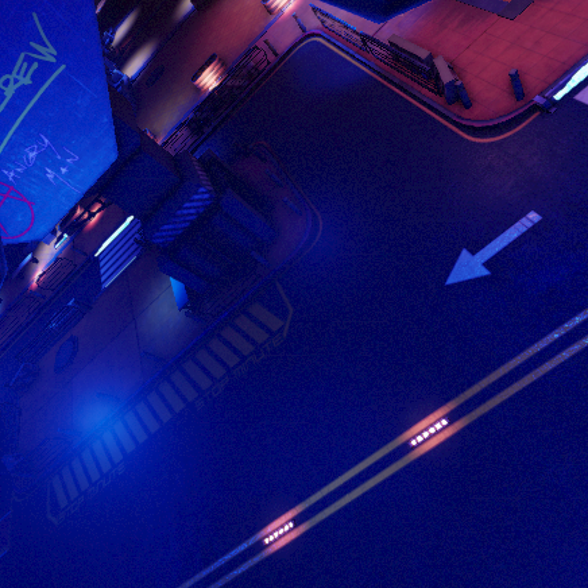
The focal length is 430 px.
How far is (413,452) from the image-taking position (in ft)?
36.2

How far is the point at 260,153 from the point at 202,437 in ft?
42.1

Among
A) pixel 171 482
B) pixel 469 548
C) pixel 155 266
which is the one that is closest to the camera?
pixel 469 548

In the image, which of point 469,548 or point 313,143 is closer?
point 469,548

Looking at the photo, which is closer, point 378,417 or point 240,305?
point 378,417

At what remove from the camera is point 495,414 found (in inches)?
407

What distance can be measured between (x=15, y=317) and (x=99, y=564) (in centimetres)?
2059

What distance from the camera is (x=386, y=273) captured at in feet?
44.9

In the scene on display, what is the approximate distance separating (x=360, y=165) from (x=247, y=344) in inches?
313

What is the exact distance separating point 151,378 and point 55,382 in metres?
8.23

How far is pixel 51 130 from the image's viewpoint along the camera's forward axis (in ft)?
30.8

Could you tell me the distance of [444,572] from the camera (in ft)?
31.7

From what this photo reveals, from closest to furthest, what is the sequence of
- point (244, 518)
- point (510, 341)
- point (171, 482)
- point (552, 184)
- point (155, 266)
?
point (510, 341), point (552, 184), point (244, 518), point (171, 482), point (155, 266)

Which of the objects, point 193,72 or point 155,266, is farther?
point 193,72

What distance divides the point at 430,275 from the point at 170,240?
9.36 metres

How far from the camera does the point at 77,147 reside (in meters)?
9.84

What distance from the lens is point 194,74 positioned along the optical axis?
26.6m

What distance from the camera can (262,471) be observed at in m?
13.3

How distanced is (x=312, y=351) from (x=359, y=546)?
18.2ft

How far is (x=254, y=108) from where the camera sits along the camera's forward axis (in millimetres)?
22613

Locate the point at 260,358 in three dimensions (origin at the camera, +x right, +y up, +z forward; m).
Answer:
(-1.20, -2.24, 15.24)

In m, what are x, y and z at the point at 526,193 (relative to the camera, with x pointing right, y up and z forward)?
(6.36, 2.78, 12.10)

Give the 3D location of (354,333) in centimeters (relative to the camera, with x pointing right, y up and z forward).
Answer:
(182, -121, 1345)
